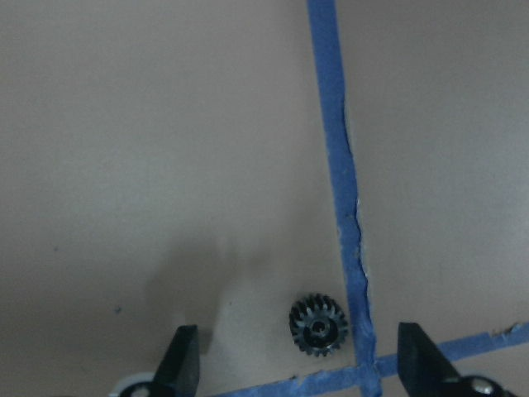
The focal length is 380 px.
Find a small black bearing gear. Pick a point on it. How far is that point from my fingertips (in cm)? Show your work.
Where the fingertips would meet: pixel (296, 337), depth ≈ 16.0 cm
Small black bearing gear: pixel (319, 325), depth ≈ 15.1 cm
Ahead = object depth - fingertip depth = 15.1 - 16.0 = -0.9 cm
Right of the fingertips ≈ 0.8 cm
Down from the fingertips ≈ -0.8 cm
Total distance = √(ahead² + right² + down²) = √((-0.9)² + 0.8² + (-0.8)²) = 1.4 cm
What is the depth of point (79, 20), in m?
0.129
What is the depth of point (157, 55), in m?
0.133
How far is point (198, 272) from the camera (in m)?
0.148
